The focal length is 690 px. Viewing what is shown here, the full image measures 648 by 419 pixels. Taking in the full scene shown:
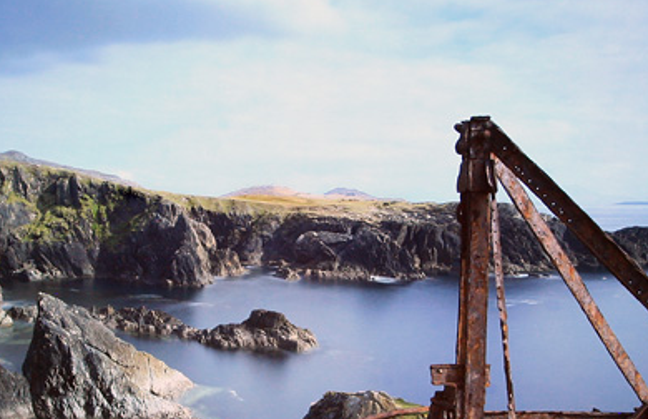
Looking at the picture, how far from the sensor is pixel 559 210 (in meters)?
16.6

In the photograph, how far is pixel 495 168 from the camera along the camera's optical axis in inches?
665

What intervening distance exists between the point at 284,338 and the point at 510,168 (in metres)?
63.3

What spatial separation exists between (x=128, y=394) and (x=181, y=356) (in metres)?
18.6

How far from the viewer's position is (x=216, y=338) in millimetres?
77350

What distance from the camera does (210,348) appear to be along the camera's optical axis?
7602 cm

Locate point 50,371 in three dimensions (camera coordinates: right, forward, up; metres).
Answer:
(-21.56, 51.75, -12.74)

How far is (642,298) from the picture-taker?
52.4 ft

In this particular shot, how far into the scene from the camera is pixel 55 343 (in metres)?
52.4

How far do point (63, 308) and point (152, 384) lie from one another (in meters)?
10.0

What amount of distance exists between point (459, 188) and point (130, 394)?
144 feet

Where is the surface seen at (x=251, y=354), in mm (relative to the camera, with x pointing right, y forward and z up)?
(-8043, 74621, -16153)

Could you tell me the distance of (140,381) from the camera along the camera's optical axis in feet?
187

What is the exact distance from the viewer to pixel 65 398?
5107 centimetres

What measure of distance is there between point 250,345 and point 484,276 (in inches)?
2452

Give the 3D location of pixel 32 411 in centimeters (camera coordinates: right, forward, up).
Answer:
(-2283, 5082, -1575)

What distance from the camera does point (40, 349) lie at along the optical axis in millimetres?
52829
